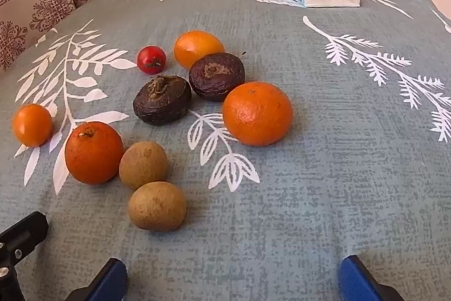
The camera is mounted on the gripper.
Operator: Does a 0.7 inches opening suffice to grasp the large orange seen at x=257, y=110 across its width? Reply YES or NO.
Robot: NO
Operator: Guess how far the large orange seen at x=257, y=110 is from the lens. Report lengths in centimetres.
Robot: 13.3 centimetres
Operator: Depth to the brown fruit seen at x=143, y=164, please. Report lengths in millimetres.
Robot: 130 millimetres
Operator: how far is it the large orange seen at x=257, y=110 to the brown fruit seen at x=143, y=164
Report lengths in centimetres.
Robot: 6.5 centimetres
